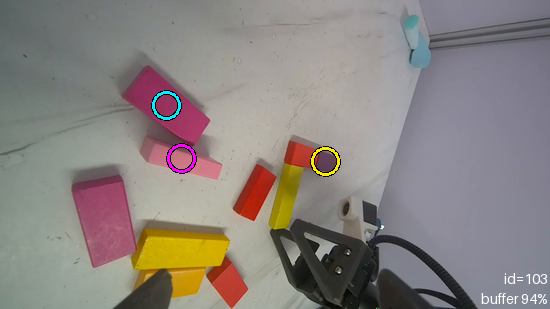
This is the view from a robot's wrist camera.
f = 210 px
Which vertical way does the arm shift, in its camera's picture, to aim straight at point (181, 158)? up
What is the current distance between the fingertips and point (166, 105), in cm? 14.4
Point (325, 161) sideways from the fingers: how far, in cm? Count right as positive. 8.2
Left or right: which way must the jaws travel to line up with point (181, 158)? left
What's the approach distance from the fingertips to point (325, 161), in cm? 24.5
